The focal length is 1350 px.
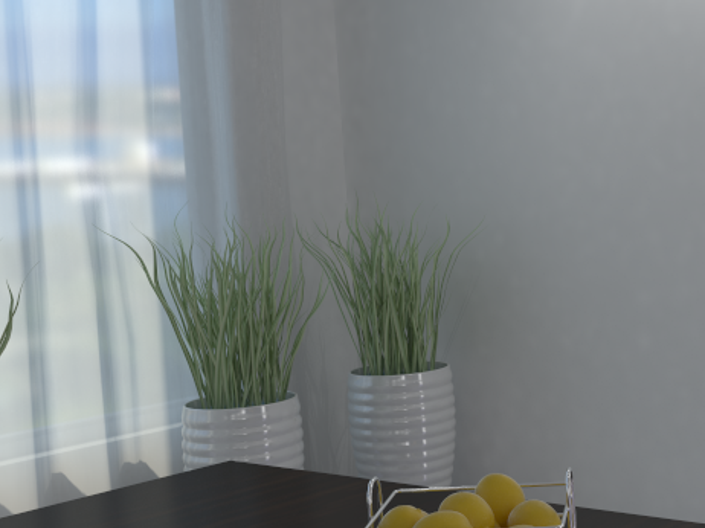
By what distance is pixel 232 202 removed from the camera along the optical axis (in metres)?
5.22

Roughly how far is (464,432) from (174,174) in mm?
1492

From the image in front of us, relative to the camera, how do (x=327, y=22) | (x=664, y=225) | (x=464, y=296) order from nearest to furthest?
1. (x=664, y=225)
2. (x=464, y=296)
3. (x=327, y=22)

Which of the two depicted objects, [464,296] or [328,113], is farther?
[328,113]

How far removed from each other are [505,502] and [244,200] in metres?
3.94

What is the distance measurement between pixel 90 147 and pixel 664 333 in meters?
2.08

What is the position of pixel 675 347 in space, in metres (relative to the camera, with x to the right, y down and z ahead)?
(1.10, 0.29, 4.56)

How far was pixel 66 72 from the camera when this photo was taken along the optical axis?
4.71 m

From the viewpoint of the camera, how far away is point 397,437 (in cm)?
492

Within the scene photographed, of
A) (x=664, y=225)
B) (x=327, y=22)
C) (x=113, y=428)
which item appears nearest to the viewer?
(x=664, y=225)

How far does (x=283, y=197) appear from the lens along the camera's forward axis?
5.35 metres

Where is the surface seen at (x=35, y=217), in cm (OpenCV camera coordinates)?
(-105, -16, 470)

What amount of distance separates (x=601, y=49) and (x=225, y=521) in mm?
3039

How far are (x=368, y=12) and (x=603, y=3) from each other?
1197 millimetres

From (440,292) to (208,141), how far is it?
1027 millimetres

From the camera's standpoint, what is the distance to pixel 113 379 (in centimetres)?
489

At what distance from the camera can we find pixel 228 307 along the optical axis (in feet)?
14.4

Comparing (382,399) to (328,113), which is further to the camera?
(328,113)

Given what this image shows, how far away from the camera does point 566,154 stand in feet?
15.9

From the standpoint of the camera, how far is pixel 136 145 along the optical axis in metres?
4.92

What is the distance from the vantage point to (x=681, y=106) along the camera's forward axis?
4452 millimetres

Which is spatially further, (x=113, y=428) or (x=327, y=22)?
(x=327, y=22)

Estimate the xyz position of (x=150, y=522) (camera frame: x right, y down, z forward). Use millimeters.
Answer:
(-296, 382, 2093)
